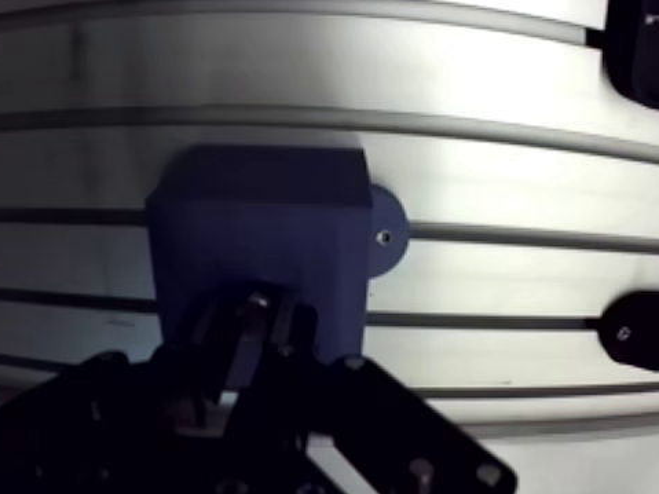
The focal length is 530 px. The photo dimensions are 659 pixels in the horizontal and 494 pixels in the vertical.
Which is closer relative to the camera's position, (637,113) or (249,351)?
(249,351)

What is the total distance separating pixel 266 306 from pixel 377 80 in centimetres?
10.7

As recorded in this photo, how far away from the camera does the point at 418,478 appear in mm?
92

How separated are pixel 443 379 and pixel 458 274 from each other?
66 millimetres

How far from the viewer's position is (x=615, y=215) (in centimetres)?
23.7

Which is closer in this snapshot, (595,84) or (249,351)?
(249,351)

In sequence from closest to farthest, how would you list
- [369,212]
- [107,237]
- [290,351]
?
1. [290,351]
2. [369,212]
3. [107,237]

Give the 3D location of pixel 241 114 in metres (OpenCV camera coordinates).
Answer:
(-0.039, -0.058, 0.226)

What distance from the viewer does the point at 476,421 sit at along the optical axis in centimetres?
29.8

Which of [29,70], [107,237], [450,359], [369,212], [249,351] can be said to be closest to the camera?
[369,212]

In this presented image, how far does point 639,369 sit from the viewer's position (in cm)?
28.0

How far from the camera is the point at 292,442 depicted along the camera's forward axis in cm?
9.6

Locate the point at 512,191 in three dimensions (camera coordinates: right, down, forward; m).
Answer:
(0.085, -0.026, 0.234)

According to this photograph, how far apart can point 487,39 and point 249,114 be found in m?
0.11

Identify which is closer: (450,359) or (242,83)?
(242,83)

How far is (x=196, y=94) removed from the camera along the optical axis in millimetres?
216

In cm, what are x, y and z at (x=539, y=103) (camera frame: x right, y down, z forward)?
(9.3, -6.4, 21.5)

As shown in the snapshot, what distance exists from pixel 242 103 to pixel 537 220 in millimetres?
146

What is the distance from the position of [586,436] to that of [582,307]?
0.10 m

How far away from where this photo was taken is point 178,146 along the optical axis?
227 mm

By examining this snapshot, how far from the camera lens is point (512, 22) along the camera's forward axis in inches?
8.17

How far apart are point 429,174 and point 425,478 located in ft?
0.53

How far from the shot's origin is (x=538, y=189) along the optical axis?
233 millimetres
